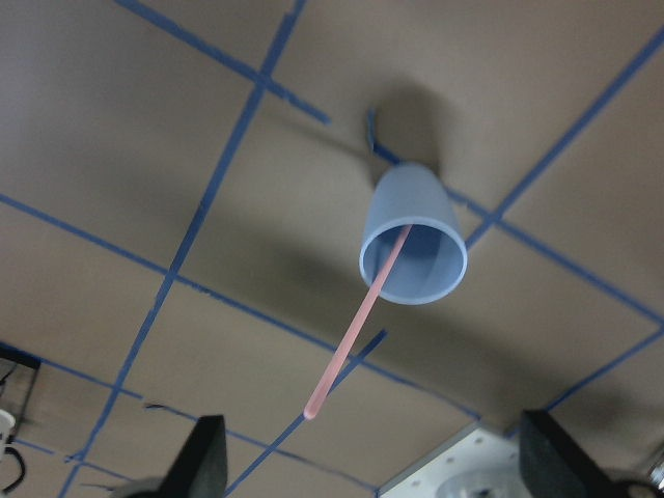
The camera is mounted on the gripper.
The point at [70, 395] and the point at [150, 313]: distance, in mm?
233 mm
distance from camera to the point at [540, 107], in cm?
38.5 cm
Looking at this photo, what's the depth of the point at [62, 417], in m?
0.713 m
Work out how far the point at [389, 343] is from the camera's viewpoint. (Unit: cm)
56.5 cm
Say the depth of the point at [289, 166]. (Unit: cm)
43.3 cm
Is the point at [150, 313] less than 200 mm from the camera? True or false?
false
